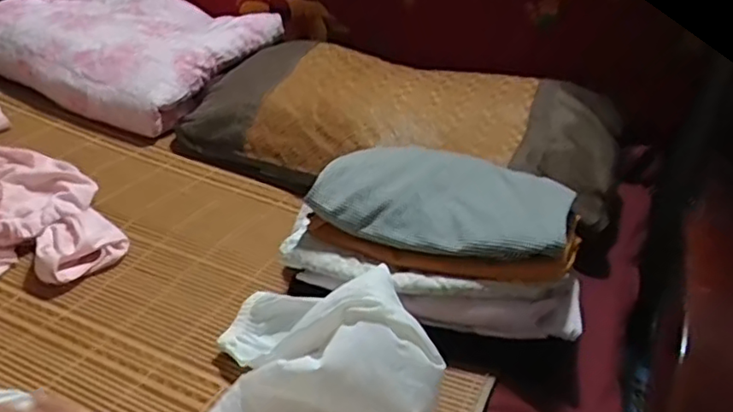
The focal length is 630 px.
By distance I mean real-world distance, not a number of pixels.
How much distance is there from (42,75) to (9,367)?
632 mm

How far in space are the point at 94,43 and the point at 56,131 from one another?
6.91 inches

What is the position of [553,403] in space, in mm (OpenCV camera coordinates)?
(174, 185, 588)

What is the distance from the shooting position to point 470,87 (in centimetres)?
104.2

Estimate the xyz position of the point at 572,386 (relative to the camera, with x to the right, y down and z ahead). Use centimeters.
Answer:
(19.3, 16.9, 58.8)

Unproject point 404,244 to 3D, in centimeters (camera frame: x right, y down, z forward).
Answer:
(3.8, 3.9, 63.2)

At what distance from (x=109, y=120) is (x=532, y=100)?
0.682 m

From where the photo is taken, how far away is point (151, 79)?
1.011m

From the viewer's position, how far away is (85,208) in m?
0.825

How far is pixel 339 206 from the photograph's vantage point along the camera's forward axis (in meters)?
0.648

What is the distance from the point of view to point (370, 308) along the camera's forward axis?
530 mm

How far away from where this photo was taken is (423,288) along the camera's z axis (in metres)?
0.617

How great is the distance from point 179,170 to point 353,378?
57.4 cm

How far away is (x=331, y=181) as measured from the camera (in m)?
0.659

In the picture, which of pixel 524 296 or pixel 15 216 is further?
pixel 15 216

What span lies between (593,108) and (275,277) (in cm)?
55.1

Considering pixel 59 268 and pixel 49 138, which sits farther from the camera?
pixel 49 138

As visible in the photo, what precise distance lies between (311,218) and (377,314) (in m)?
0.177

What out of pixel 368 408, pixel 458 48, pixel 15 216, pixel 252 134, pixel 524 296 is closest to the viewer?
pixel 368 408

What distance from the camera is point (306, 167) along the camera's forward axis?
920 mm

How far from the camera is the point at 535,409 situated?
565 millimetres

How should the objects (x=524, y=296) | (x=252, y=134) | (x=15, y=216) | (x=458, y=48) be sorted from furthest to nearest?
(x=458, y=48) > (x=252, y=134) > (x=15, y=216) > (x=524, y=296)

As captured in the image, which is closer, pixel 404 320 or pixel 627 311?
pixel 404 320
